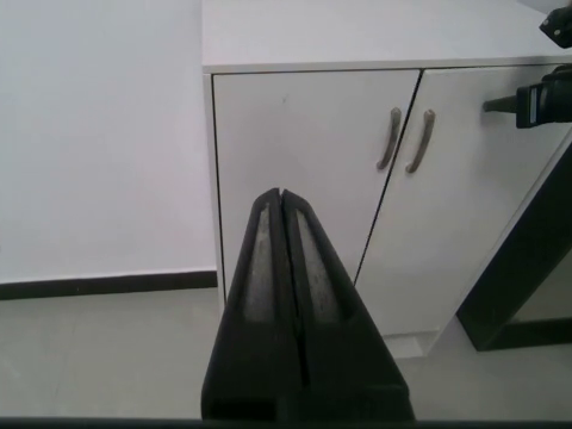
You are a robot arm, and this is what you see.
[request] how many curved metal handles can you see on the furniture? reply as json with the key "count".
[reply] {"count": 2}
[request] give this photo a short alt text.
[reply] a robot gripper's dark fingers pointing toward a white cabinet in a plain room.
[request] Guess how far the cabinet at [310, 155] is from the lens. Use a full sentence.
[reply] The range from the camera to the cabinet at [310, 155] is 49.4 cm.
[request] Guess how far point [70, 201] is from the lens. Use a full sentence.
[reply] Point [70, 201] has a depth from the camera of 80.5 cm.
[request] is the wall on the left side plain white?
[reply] yes, the wall on the left is plain and white.
